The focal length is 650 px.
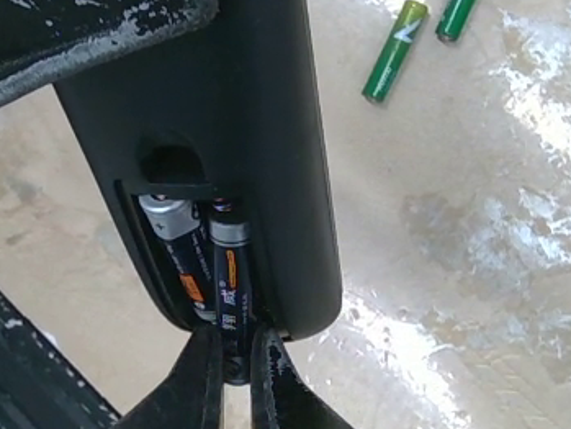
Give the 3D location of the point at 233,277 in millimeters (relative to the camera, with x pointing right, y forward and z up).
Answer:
(-11, 129, -13)

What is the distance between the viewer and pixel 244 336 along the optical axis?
13.6 centimetres

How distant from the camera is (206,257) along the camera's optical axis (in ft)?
0.43

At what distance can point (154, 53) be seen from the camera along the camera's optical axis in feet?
0.33

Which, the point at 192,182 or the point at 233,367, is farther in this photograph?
the point at 233,367

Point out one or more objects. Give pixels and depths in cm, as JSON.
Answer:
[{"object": "tabletop", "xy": [560, 139], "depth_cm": 27.6}]

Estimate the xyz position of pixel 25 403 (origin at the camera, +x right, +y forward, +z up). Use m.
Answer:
(-0.147, 0.347, -0.106)

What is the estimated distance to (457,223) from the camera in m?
0.29

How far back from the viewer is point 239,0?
0.304ft

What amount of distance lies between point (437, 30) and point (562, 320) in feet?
0.44

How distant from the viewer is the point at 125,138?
112mm

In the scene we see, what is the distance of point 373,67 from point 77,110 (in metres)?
0.20

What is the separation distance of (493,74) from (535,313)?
4.08 inches

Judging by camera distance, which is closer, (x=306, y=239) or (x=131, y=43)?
(x=131, y=43)

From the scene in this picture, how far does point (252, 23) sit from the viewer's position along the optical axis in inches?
3.76

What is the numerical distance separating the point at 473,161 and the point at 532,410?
113 millimetres

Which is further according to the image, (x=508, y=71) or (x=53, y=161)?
(x=53, y=161)

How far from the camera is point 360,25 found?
29.4 centimetres
